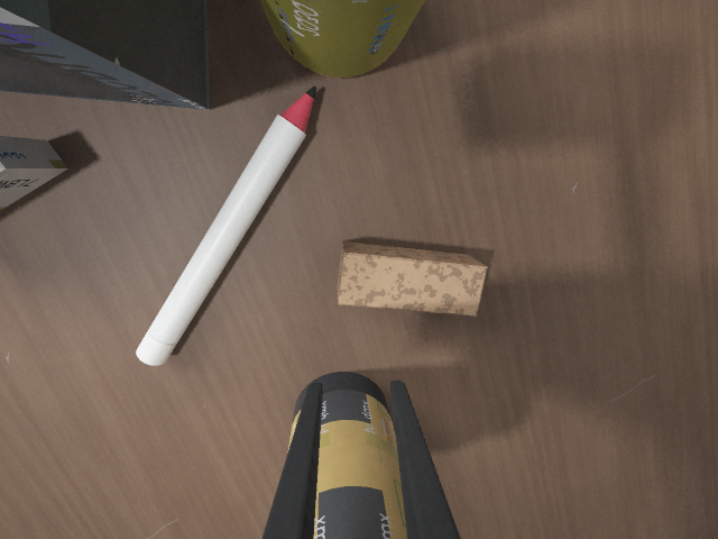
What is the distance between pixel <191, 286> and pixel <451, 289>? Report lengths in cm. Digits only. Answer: 10.2
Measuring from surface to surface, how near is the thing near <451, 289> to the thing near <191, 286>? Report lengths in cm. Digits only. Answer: 3.5
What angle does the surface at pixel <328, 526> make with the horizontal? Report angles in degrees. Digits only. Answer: 90
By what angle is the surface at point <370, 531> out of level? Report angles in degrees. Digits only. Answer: 90
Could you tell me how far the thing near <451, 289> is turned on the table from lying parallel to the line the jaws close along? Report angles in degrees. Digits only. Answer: 8
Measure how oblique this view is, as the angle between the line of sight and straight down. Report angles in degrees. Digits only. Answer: 16
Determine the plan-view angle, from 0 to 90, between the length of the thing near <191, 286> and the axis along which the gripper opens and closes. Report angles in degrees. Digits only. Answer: 54
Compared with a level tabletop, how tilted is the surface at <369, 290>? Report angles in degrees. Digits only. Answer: 0
